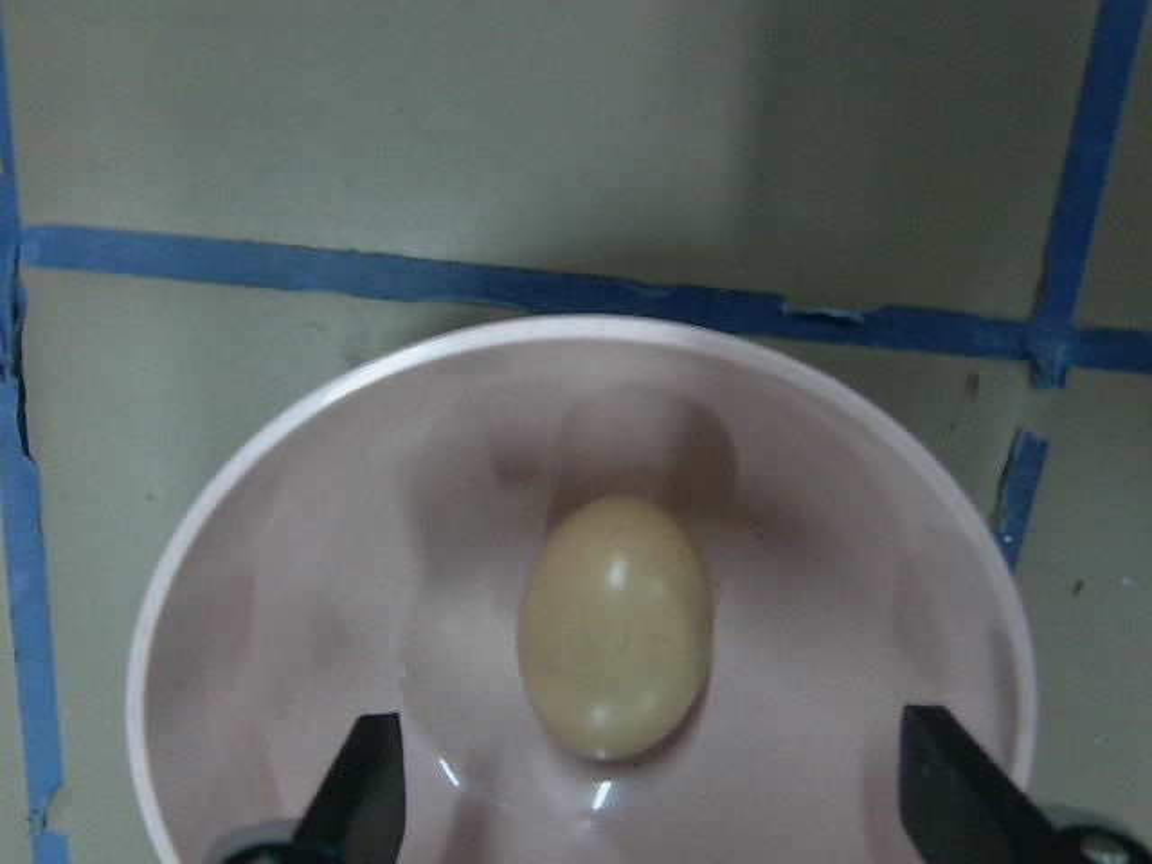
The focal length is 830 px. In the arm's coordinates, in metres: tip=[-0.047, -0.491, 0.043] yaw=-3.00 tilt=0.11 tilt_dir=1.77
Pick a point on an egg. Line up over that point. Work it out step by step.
Egg: pixel (614, 629)
Going straight down, the gripper lands at: (641, 704)
Error right in the image ≈ -0.006 m
Error up in the image ≈ 0.016 m
Image right, in the arm's axes = (cos(yaw), sin(yaw)) = (cos(-3.00), sin(-3.00)) = (-0.990, -0.141)
Image up, in the arm's axes = (-sin(yaw), cos(yaw)) = (0.141, -0.990)
Move = error right × image right + error up × image up = -0.006 × (-0.990, -0.141) + 0.016 × (0.141, -0.990) = (0.008, -0.015) m
New position = tip + move = (-0.047, -0.491) + (0.008, -0.015) = (-0.039, -0.506) m
Length of the move = √(0.008² + (-0.015)²) = 0.017 m
Lined up before moving (within 0.02 m)? 0.017 < 0.02, so yes
